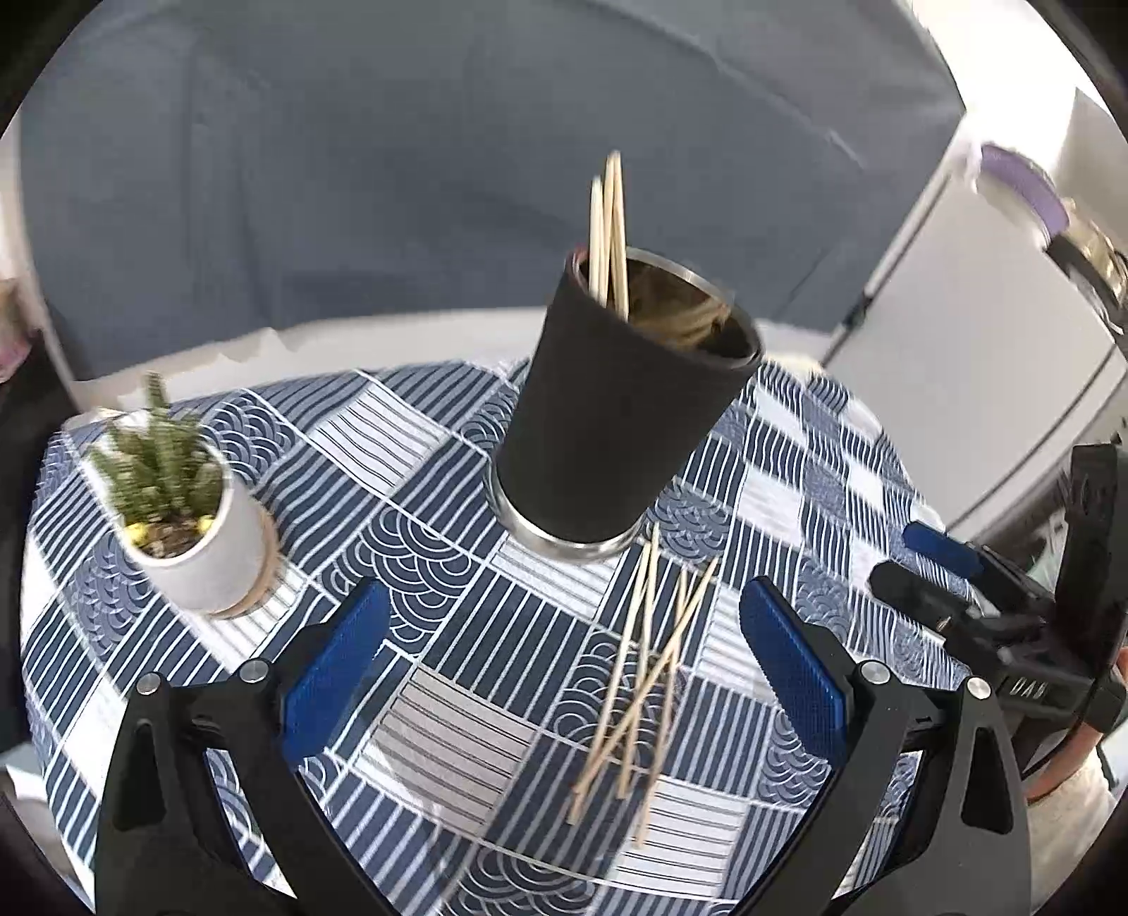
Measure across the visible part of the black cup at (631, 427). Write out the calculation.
Actual size ~ 9.0 cm
Endpoints: (523, 386), (692, 451)
Apparent size = sqrt((692 - 523)**2 + (451 - 386)**2) = 181 px
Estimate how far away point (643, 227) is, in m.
0.376
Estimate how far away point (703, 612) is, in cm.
26.9
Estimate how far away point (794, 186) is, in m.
0.380
